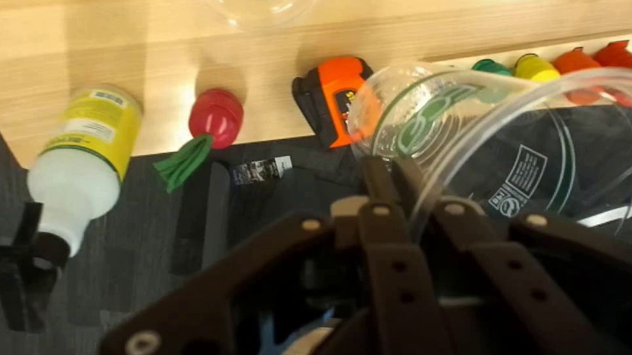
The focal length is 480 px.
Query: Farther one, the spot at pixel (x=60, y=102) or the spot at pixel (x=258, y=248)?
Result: I'd go with the spot at pixel (x=60, y=102).
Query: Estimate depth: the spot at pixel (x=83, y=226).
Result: The camera is 364 mm from the spot at pixel (x=83, y=226).
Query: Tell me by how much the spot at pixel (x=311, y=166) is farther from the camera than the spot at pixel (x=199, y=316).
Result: 1502 mm behind.
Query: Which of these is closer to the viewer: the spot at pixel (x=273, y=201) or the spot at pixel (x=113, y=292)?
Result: The spot at pixel (x=273, y=201) is nearer the lens.
